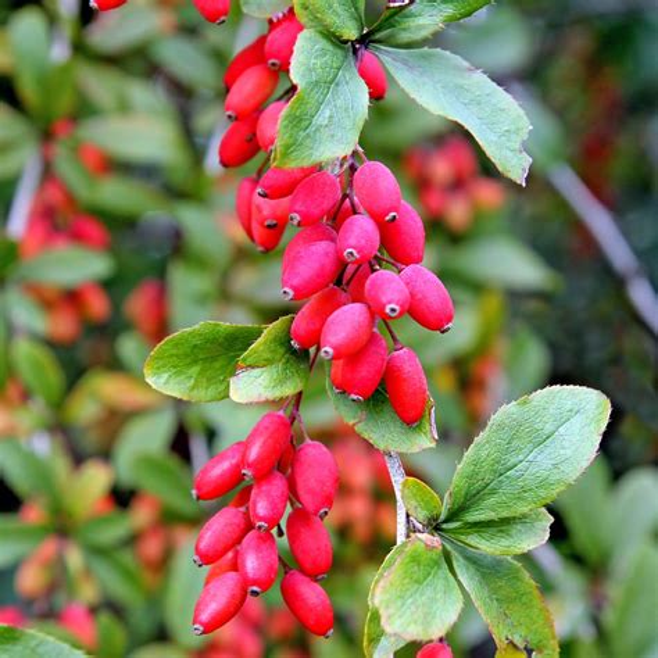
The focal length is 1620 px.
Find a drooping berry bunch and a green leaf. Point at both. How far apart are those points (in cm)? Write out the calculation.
Drooping berry bunch: at (260, 522), depth ≈ 20.7 cm
Green leaf: at (528, 454), depth ≈ 21.7 cm
Difference in the image plane ≈ 3.6 cm
Depth difference = 21.7 − 20.7 = 1.0 cm
Total distance = √(difference in the image plane² + depth difference²) = √(3.6² + 1.0²) = 3.7 cm
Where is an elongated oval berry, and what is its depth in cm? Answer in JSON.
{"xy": [407, 385], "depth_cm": 20.7}
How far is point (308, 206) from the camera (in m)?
0.208
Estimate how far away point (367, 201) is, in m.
0.208
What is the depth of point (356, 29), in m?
0.215
